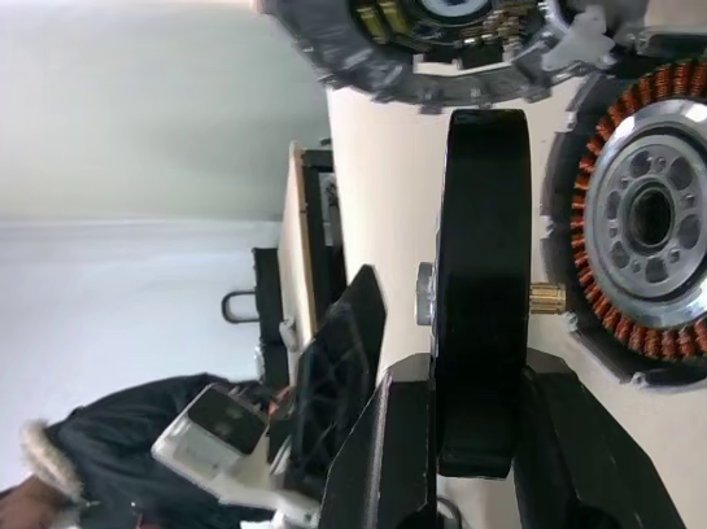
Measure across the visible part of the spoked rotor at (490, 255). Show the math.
Physical size ≈ 6.6 cm
Edges: (490, 110), (490, 476)
Size in pixels = 476 - 110 = 366 px
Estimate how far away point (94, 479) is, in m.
1.011
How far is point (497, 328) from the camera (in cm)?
8.2
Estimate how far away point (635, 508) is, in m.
0.060
